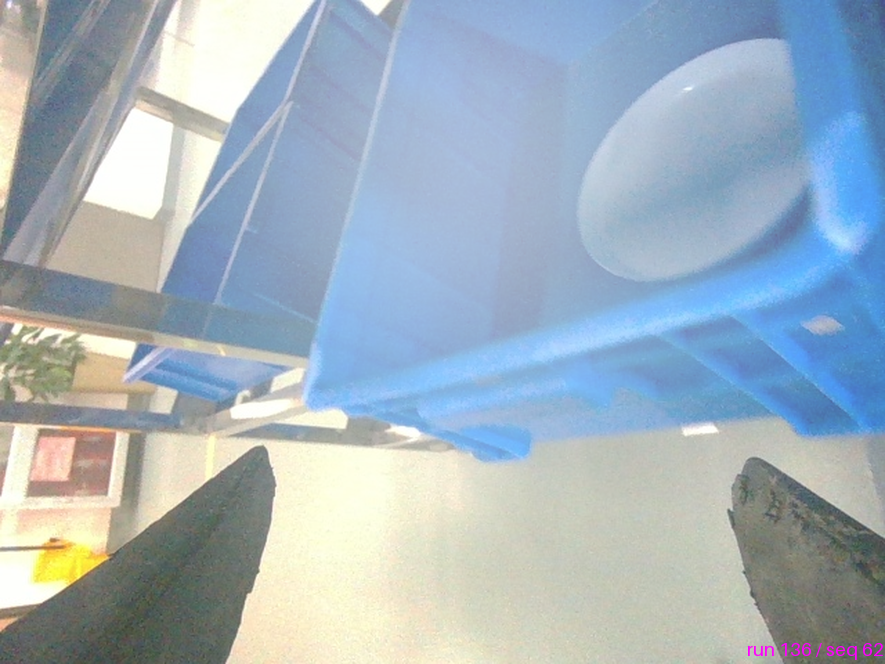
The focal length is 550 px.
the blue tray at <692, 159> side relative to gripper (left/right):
right
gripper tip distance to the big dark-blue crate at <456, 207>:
43 centimetres
